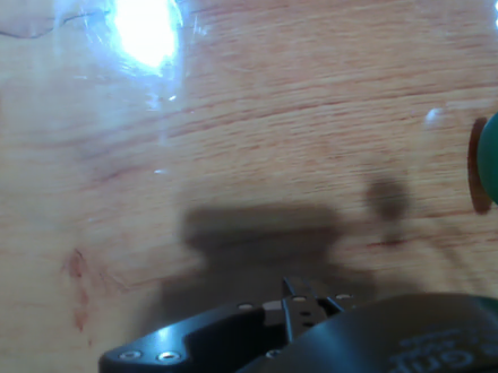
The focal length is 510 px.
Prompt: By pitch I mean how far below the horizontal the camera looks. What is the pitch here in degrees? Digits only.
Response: 77

